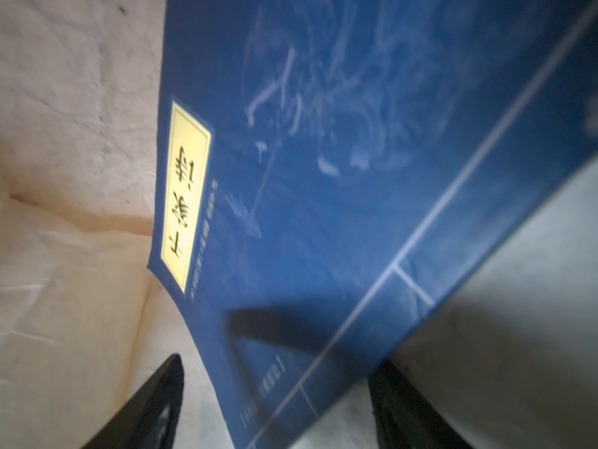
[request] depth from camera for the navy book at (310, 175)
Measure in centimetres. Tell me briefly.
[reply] Roughly 6.8 centimetres from the viewpoint.
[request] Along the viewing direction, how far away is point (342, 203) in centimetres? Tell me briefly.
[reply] Roughly 6.4 centimetres from the viewpoint.
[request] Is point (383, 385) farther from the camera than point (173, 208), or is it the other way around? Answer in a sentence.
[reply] Point (173, 208) is more distant.
